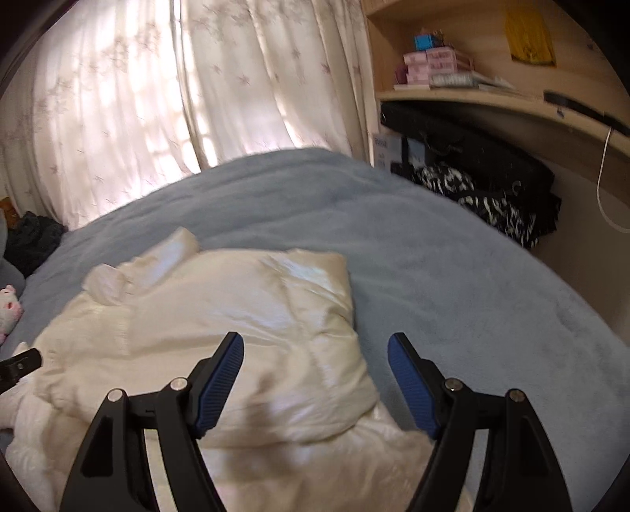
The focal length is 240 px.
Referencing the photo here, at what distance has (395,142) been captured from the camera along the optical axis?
0.936 m

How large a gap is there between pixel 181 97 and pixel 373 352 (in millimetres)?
1238

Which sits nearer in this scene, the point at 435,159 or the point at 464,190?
the point at 464,190

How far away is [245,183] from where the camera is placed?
25.41 inches

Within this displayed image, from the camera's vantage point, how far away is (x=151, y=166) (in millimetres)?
911

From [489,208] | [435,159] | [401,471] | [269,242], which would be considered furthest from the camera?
[435,159]

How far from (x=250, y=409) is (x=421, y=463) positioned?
11.3 cm

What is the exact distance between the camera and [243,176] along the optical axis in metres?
0.720

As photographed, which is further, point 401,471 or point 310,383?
point 310,383

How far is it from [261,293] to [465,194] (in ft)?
2.226

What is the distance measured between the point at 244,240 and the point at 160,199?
0.608 metres

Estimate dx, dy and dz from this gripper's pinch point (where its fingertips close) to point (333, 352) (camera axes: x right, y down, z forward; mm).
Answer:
(10, 21, 37)

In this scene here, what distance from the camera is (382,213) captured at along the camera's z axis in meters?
0.414

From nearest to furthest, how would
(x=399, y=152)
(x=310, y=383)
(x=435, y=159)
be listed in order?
(x=310, y=383), (x=435, y=159), (x=399, y=152)

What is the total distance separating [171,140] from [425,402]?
1.294 metres

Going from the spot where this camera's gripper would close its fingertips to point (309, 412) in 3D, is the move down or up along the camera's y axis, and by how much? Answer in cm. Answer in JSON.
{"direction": "down", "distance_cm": 5.1}

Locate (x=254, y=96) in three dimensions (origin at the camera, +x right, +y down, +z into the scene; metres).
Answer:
(-0.285, -0.803, 0.869)

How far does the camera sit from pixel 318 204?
0.476 m

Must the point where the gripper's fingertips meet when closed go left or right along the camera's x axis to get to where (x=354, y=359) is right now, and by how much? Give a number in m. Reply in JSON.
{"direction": "right", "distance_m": 0.025}

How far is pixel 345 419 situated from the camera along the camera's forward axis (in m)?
0.132

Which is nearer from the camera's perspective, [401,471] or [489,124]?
[401,471]

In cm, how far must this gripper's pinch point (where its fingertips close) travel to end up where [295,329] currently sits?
5.9

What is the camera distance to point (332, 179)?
58.5 centimetres

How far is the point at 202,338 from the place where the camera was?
189 millimetres

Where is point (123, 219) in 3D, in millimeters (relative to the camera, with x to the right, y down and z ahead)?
(-693, -189, 650)

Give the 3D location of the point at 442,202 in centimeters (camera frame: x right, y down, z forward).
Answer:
(25.9, -14.5, 44.2)

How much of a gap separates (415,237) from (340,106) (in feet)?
2.960
